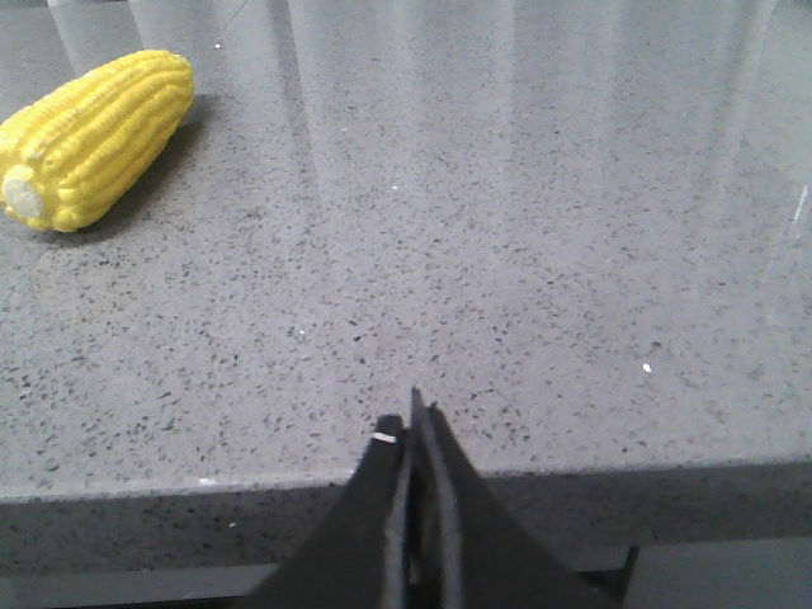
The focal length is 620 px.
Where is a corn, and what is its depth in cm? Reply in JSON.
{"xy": [78, 146], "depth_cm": 25.7}
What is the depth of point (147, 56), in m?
0.346
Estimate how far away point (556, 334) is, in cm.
20.8
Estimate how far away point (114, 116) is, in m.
0.285
